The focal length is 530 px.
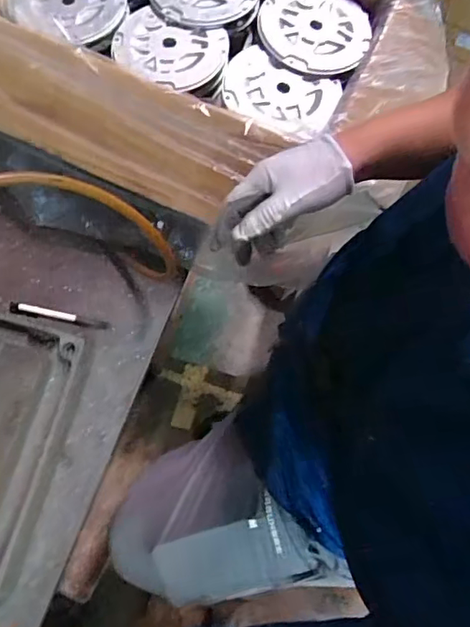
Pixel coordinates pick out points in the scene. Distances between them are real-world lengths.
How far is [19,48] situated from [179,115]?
20.6 centimetres

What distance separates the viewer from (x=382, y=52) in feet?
1.903

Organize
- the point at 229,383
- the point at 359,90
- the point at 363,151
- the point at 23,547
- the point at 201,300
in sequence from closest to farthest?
the point at 363,151, the point at 359,90, the point at 23,547, the point at 229,383, the point at 201,300

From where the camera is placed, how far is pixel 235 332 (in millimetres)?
1370

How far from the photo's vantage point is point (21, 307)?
705mm

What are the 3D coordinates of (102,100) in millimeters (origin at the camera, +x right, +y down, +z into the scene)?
(-149, -238, 567)

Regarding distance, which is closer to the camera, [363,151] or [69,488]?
[363,151]

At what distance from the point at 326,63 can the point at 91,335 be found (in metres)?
0.447

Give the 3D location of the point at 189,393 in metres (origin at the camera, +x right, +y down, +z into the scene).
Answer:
(-0.106, 0.183, 1.247)

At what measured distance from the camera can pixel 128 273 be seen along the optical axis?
71.7cm

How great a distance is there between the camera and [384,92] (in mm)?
554

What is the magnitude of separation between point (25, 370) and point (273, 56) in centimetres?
47.7

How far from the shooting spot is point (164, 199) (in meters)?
0.608

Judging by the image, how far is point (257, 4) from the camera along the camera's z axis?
0.620m

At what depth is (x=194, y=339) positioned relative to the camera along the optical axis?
4.532 ft

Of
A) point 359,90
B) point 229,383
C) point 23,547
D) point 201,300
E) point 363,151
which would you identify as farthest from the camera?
point 201,300

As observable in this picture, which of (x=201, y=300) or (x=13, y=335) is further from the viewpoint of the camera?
(x=201, y=300)

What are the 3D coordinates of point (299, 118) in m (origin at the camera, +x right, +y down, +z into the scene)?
(0.073, -0.220, 0.586)

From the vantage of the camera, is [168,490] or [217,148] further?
[168,490]

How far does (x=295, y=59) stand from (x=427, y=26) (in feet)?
0.537

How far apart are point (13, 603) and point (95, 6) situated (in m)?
0.707

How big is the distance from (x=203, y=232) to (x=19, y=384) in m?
0.294

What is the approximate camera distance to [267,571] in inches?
23.13
